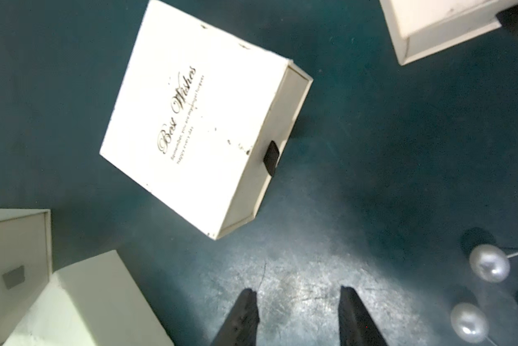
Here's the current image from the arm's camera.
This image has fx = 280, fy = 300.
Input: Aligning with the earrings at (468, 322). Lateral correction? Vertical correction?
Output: Right: 75mm, then down: 24mm.
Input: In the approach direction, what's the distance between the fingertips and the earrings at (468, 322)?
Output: 12mm.
